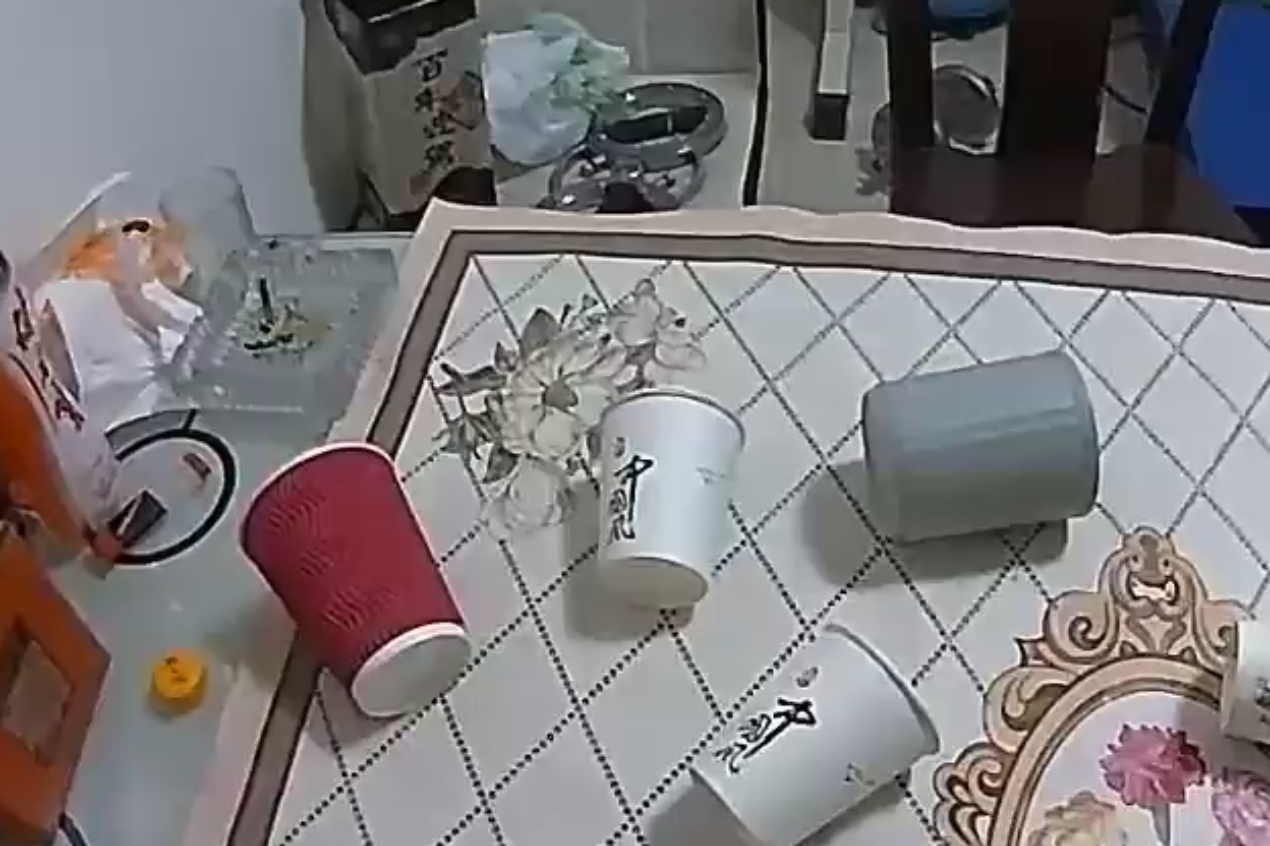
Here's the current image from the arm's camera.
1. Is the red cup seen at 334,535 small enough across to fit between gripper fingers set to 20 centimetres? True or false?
true
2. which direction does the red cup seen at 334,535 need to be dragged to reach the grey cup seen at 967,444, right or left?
right
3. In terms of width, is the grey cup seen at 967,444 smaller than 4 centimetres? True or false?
false
